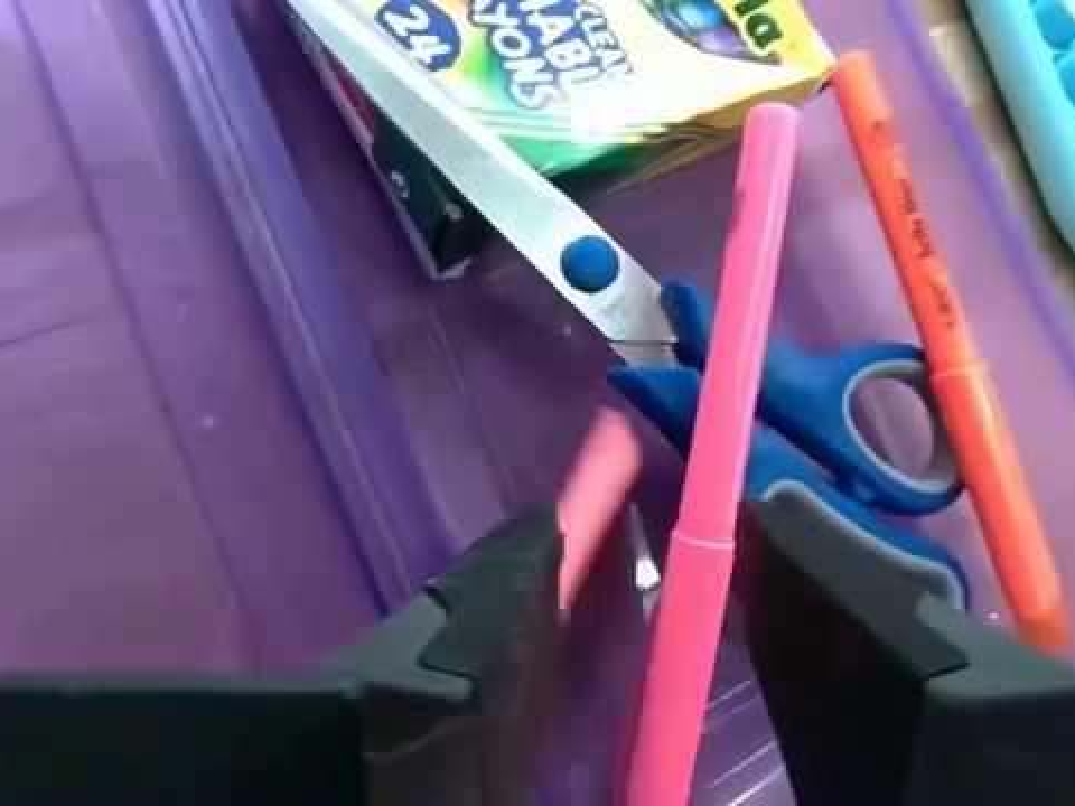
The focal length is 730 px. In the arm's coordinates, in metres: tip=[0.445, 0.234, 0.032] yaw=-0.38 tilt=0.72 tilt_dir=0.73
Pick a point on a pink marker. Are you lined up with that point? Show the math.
Pink marker: at (702, 545)
Spot straight below the gripper: (660, 534)
Error right in the image: about -0.002 m
Error up in the image: about -0.003 m
Image right, in the arm's axes = (cos(yaw), sin(yaw)) = (cos(-0.38), sin(-0.38)) = (0.929, -0.371)
Image up, in the arm's axes = (-sin(yaw), cos(yaw)) = (0.371, 0.929)
Move = error right * image right + error up * image up = -0.002 * (0.929, -0.371) + (-0.003) * (0.371, 0.929) = (-0.003, -0.002) m
New position = tip + move = (0.445, 0.234) + (-0.003, -0.002) = (0.442, 0.232) m
Distance to move = sqrt((-0.003)^2 + (-0.002)^2) = 0.004 m
Lined up (within 0.02 m)? 0.004 < 0.02, so yes
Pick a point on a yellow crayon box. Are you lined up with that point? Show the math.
Yellow crayon box: at (617, 86)
Spot straight below the gripper: (660, 534)
Error right in the image: about -0.004 m
Error up in the image: about 0.083 m
Image right, in the arm's axes = (cos(yaw), sin(yaw)) = (cos(-0.38), sin(-0.38)) = (0.929, -0.371)
Image up, in the arm's axes = (-sin(yaw), cos(yaw)) = (0.371, 0.929)
Move = error right * image right + error up * image up = -0.004 * (0.929, -0.371) + 0.083 * (0.371, 0.929) = (0.027, 0.079) m
New position = tip + move = (0.445, 0.234) + (0.027, 0.079) = (0.472, 0.313) m
Distance to move = sqrt(0.027^2 + 0.079^2) = 0.083 m
Lined up (within 0.02 m)? 0.083 >= 0.02, so no
